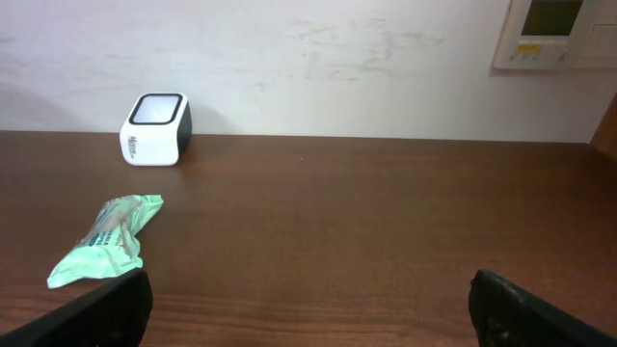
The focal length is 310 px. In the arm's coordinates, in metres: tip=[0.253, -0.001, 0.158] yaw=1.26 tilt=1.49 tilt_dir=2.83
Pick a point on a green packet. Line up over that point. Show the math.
Green packet: pixel (104, 240)
Where the gripper would land: below the picture
Gap right in the picture ~ -0.198 m
Gap up in the picture ~ 0.169 m
Picture right, in the arm's axes = (cos(yaw), sin(yaw)) = (cos(1.26), sin(1.26)) = (0.306, 0.952)
Picture up, in the arm's axes = (-sin(yaw), cos(yaw)) = (-0.952, 0.306)
Move = gap right * picture right + gap up * picture up = -0.198 * (0.306, 0.952) + 0.169 * (-0.952, 0.306) = (-0.221, -0.137) m
New position = tip + move = (0.253, -0.001) + (-0.221, -0.137) = (0.032, -0.138) m
Distance to move = sqrt((-0.221)**2 + (-0.137)**2) = 0.260 m
Lined up before moving (within 0.02 m)? 0.260 >= 0.02, so no
